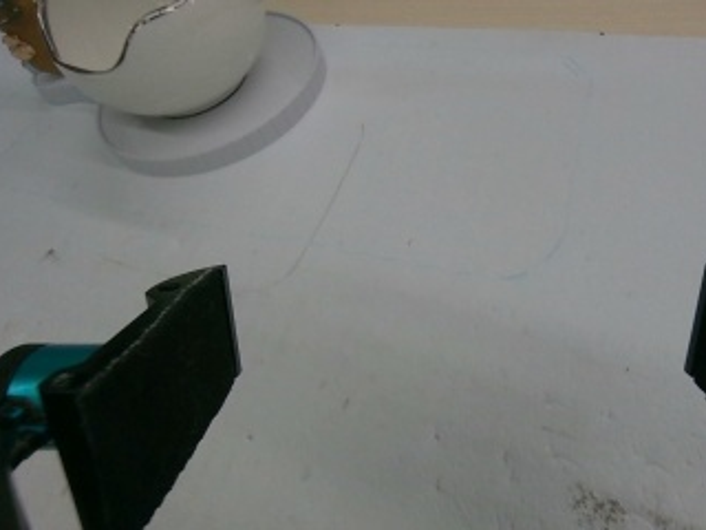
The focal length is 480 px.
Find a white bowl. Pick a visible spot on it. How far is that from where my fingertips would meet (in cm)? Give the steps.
Where the fingertips would meet: pixel (447, 292), depth ≈ 11.2 cm
White bowl: pixel (155, 56), depth ≈ 26.0 cm
Ahead = object depth − fingertip depth = 26.0 − 11.2 = 14.8 cm
Right of the fingertips ≈ -14.8 cm
Down from the fingertips ≈ -12.0 cm
Distance = √(ahead² + right² + down²) = √(14.8² + (-14.8)² + (-12.0)²) = 24.1 cm
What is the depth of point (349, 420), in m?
0.206
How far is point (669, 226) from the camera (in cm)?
23.0
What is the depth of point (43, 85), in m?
0.383
